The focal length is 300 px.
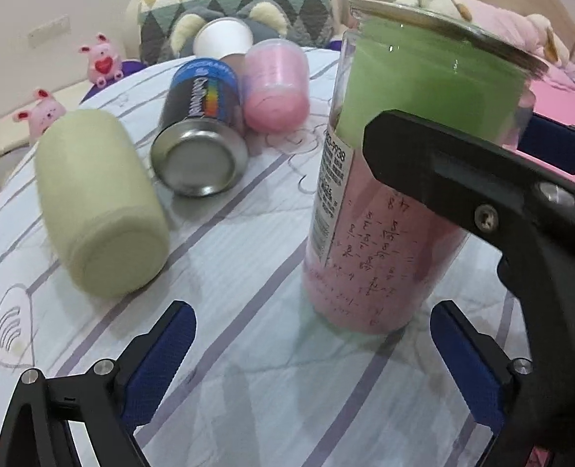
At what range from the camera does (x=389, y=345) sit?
0.135m

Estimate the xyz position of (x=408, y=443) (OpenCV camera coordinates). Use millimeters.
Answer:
(52, 96, 103)

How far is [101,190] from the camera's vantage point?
124 mm

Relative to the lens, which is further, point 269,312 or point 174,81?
point 174,81

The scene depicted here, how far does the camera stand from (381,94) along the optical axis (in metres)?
0.070

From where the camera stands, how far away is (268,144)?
0.768ft

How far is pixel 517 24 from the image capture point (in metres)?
0.812

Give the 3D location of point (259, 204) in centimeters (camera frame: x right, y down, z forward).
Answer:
(-1.9, -1.9, 19.6)

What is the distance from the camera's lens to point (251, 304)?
0.501ft

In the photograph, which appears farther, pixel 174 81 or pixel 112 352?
pixel 174 81

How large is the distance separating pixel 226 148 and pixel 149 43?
0.922m

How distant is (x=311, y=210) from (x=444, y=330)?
11.8 centimetres

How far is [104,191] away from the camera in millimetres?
124

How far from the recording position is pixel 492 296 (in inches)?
5.69

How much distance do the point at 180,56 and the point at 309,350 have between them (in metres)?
0.891

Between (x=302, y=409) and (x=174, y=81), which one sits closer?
(x=302, y=409)

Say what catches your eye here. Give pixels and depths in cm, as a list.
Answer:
- white paper cup (223, 39): 26.8 cm
- pale green cylinder (98, 201): 12.0 cm
- striped bedspread (240, 386): 12.6 cm
- pink cup (276, 91): 20.9 cm

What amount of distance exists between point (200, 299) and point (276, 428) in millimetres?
76
